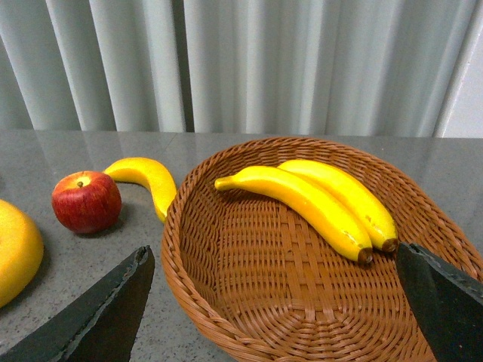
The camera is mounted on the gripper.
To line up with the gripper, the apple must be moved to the right in this image.
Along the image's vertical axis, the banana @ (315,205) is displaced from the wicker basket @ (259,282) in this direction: up.
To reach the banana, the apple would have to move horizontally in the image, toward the right.
